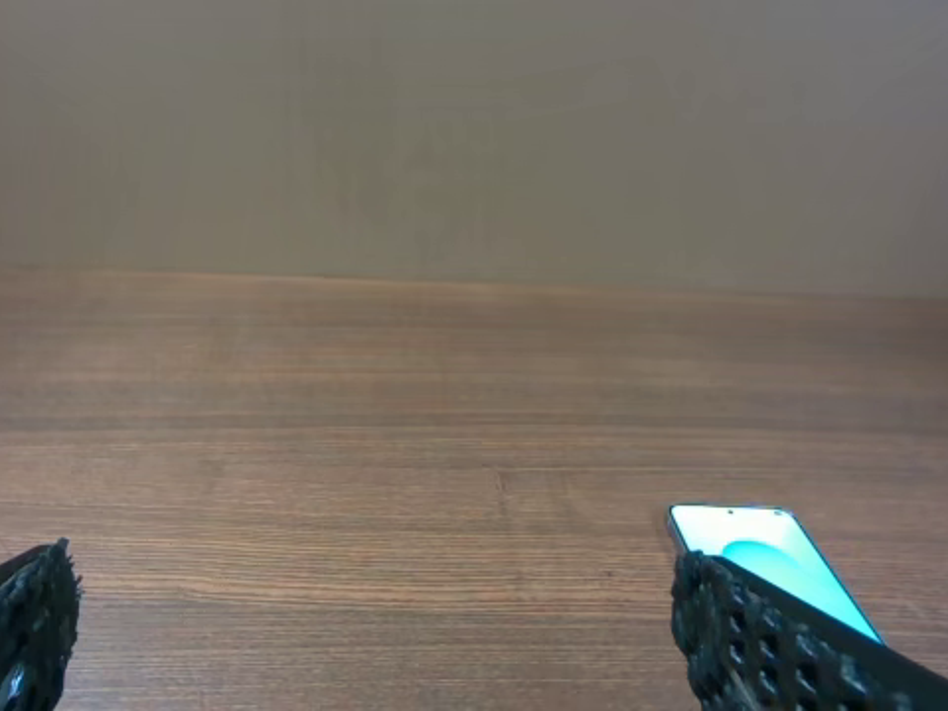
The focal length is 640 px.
How far forward, along the gripper's axis, is the phone from the tips of the jaws (inches)? Round it.
8

gripper has to go right for the phone? (yes/no)
yes

